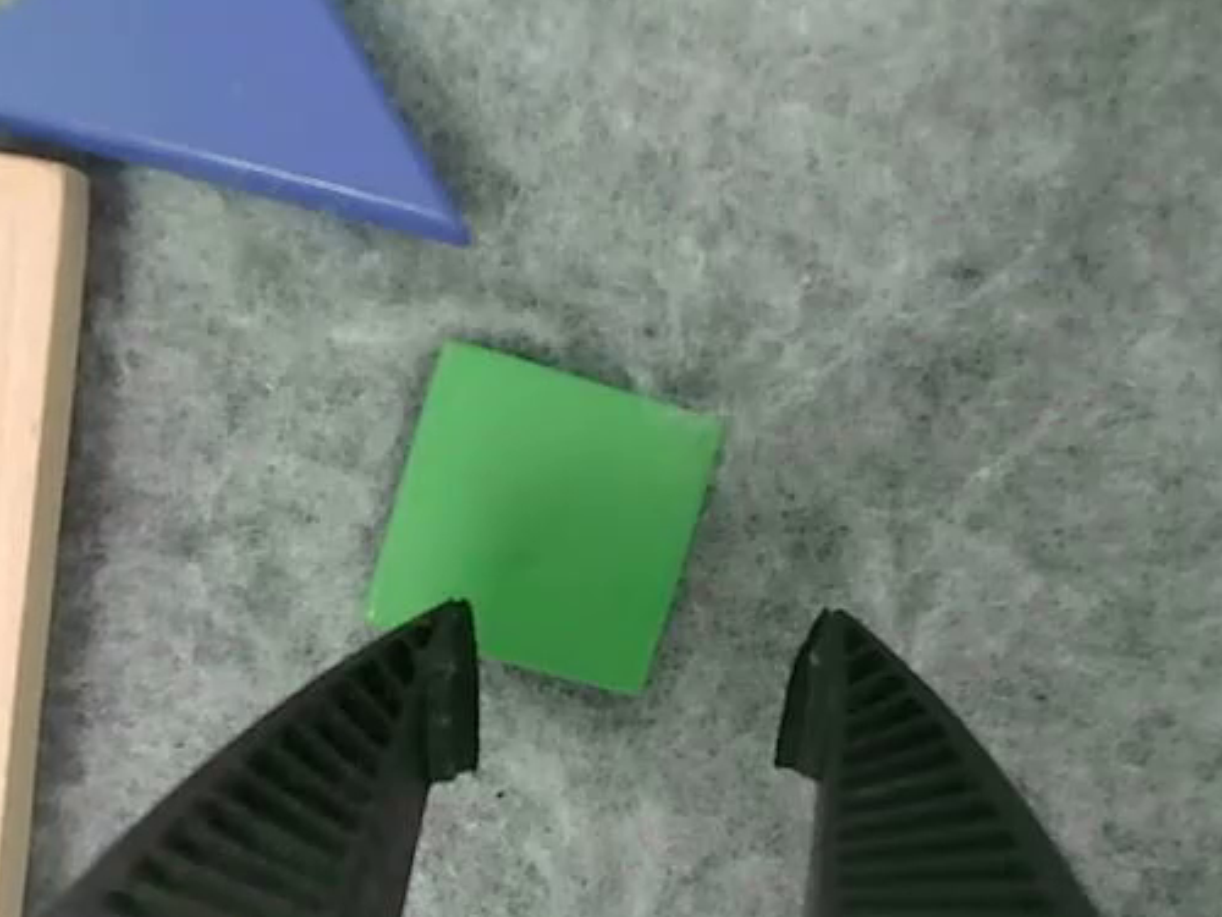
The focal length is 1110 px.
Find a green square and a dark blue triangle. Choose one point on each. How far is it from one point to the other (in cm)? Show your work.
Green square: at (546, 517), depth ≈ 13.9 cm
Dark blue triangle: at (199, 57), depth ≈ 13.2 cm
Difference in the image plane ≈ 6.9 cm
Depth difference = 13.9 − 13.2 = 0.7 cm
Straight-line distance = √(difference in the image plane² + depth difference²) = √(6.9² + 0.7²) = 6.9 cm
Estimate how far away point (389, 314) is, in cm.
14.4
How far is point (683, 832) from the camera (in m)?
0.150
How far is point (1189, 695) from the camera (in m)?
0.152
